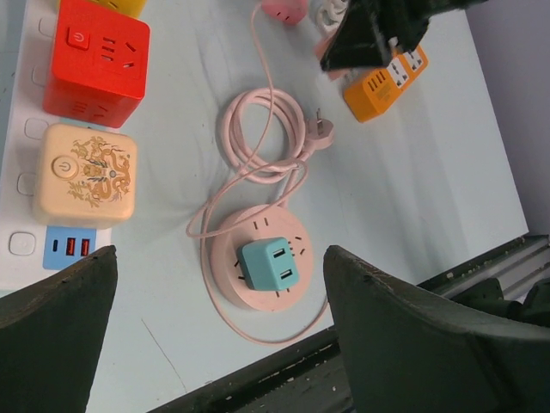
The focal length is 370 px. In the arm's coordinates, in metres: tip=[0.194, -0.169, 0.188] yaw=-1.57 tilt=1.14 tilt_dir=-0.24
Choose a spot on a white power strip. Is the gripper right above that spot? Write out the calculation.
White power strip: pixel (16, 270)
Going straight down, the gripper lands at: (119, 270)
Gap right in the picture: about -0.075 m
Gap up in the picture: about -0.002 m
Picture right, in the arm's axes = (cos(yaw), sin(yaw)) = (cos(-1.57), sin(-1.57)) = (0.001, -1.000)
Picture up, in the arm's axes = (-sin(yaw), cos(yaw)) = (1.000, 0.001)
Move = gap right * picture right + gap up * picture up = -0.075 * (0.001, -1.000) + (-0.002) * (1.000, 0.001) = (-0.002, 0.075) m
Target = tip + move = (0.194, -0.169) + (-0.002, 0.075) = (0.192, -0.094) m
Length of the move = sqrt((-0.002)^2 + 0.075^2) = 0.075 m
Lined up (within 0.02 m)? 0.075 >= 0.02, so no
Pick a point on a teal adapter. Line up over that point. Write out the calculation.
Teal adapter: pixel (270, 271)
Going straight down, the gripper lands at: (119, 270)
Gap right in the picture: about 0.101 m
Gap up in the picture: about -0.001 m
Picture right, in the arm's axes = (cos(yaw), sin(yaw)) = (cos(-1.57), sin(-1.57)) = (0.001, -1.000)
Picture up, in the arm's axes = (-sin(yaw), cos(yaw)) = (1.000, 0.001)
Move = gap right * picture right + gap up * picture up = 0.101 * (0.001, -1.000) + (-0.001) * (1.000, 0.001) = (-0.001, -0.101) m
Target = tip + move = (0.194, -0.169) + (-0.001, -0.101) = (0.193, -0.270) m
Length of the move = sqrt((-0.001)^2 + (-0.101)^2) = 0.101 m
Lined up to begin with (within 0.02 m)? 0.101 >= 0.02, so no
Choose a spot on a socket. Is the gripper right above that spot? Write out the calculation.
Socket: pixel (278, 224)
Going straight down, the gripper lands at: (119, 270)
Gap right in the picture: about 0.141 m
Gap up in the picture: about 0.046 m
Picture right, in the arm's axes = (cos(yaw), sin(yaw)) = (cos(-1.57), sin(-1.57)) = (0.001, -1.000)
Picture up, in the arm's axes = (-sin(yaw), cos(yaw)) = (1.000, 0.001)
Move = gap right * picture right + gap up * picture up = 0.141 * (0.001, -1.000) + 0.046 * (1.000, 0.001) = (0.046, -0.141) m
Target = tip + move = (0.194, -0.169) + (0.046, -0.141) = (0.240, -0.310) m
Length of the move = sqrt(0.046^2 + (-0.141)^2) = 0.148 m
Lined up (within 0.02 m)? 0.148 >= 0.02, so no
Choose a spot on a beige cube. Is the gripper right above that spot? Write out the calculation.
Beige cube: pixel (88, 159)
Going straight down, the gripper lands at: (119, 270)
Gap right in the picture: about -0.042 m
Gap up in the picture: about 0.062 m
Picture right, in the arm's axes = (cos(yaw), sin(yaw)) = (cos(-1.57), sin(-1.57)) = (0.001, -1.000)
Picture up, in the arm's axes = (-sin(yaw), cos(yaw)) = (1.000, 0.001)
Move = gap right * picture right + gap up * picture up = -0.042 * (0.001, -1.000) + 0.062 * (1.000, 0.001) = (0.062, 0.042) m
Target = tip + move = (0.194, -0.169) + (0.062, 0.042) = (0.256, -0.127) m
Length of the move = sqrt(0.062^2 + 0.042^2) = 0.075 m
Lined up (within 0.02 m)? 0.075 >= 0.02, so no
